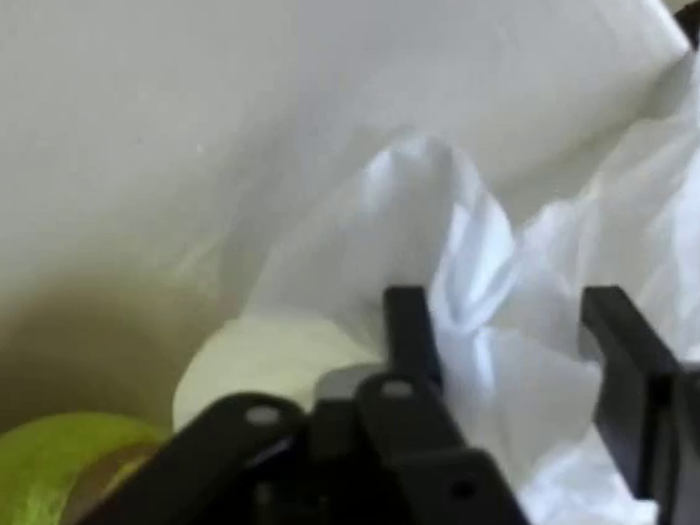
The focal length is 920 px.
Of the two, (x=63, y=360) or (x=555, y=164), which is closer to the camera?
(x=555, y=164)

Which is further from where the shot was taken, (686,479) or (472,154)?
(472,154)

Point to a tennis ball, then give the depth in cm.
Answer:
(25, 499), 18.1 cm

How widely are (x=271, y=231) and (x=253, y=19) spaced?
4.8 cm

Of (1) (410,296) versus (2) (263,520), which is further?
(1) (410,296)

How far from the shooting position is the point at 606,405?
0.513 feet

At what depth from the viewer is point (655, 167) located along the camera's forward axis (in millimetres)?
178

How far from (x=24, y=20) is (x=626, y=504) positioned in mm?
146

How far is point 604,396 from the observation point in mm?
158

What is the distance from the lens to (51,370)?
224 millimetres

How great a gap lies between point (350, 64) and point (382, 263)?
0.042m

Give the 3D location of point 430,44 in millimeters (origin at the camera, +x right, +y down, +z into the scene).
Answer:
(16, -43, 180)

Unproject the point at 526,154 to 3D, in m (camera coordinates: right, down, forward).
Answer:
(0.037, -0.023, 0.192)

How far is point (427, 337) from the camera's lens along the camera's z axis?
0.476 feet

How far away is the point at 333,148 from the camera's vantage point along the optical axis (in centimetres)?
19.2

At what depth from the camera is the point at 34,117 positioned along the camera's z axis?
0.623 feet

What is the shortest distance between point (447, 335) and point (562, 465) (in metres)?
0.030

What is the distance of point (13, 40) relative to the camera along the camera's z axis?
0.595 feet
